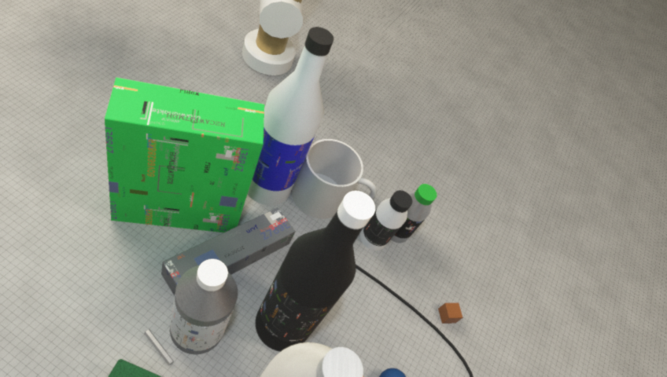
Measured from the camera, is the spot at (566, 324) farther than the box located at (180, 155)? Answer yes or no.

yes

i need the depth for the bottle located at (386, 221)

roughly 740 mm

is the spot at (24, 362) more distant from the lens than the spot at (212, 205)
Answer yes or no.

no

Measure the box located at (180, 155) to the bottle located at (386, 221), straight line.

roughly 306 mm

the depth at the spot at (20, 279)?

roughly 620 mm

What depth would a depth sensor at the camera report for the spot at (346, 287)?

roughly 535 mm

Estimate the true distance between the spot at (346, 287) and the spot at (236, 214).

roughly 232 mm

Depth check: which is nearer the camera, the spot at (236, 214) or the spot at (447, 233)?

the spot at (236, 214)

